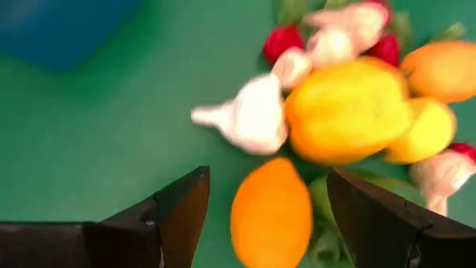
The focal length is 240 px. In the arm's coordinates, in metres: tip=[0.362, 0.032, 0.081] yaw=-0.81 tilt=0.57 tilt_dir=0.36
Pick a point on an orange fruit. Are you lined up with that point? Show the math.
Orange fruit: pixel (271, 212)
Spot straight below the gripper: (225, 178)
Error right in the image ≈ 0.017 m
Error up in the image ≈ -0.021 m
Image right, in the arm's axes = (cos(yaw), sin(yaw)) = (cos(-0.81), sin(-0.81)) = (0.689, -0.724)
Image up, in the arm's axes = (-sin(yaw), cos(yaw)) = (0.724, 0.689)
Move = error right · image right + error up · image up = 0.017 · (0.689, -0.724) + (-0.021) · (0.724, 0.689) = (-0.003, -0.027) m
Target = tip + move = (0.362, 0.032) + (-0.003, -0.027) = (0.359, 0.005) m
Distance to move = √((-0.003)² + (-0.027)²) = 0.027 m
Lined up (within 0.02 m)? 0.027 ≥ 0.02, so no
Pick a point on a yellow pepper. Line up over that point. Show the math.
Yellow pepper: pixel (346, 108)
Spot straight below the gripper: (225, 178)
Error right in the image ≈ 0.065 m
Error up in the image ≈ 0.044 m
Image right, in the arm's axes = (cos(yaw), sin(yaw)) = (cos(-0.81), sin(-0.81)) = (0.689, -0.724)
Image up, in the arm's axes = (-sin(yaw), cos(yaw)) = (0.724, 0.689)
Move = error right · image right + error up · image up = 0.065 · (0.689, -0.724) + 0.044 · (0.724, 0.689) = (0.077, -0.017) m
Target = tip + move = (0.362, 0.032) + (0.077, -0.017) = (0.439, 0.015) m
Distance to move = √(0.077² + (-0.017)²) = 0.079 m
Lined up to begin with (within 0.02 m)? 0.079 ≥ 0.02, so no
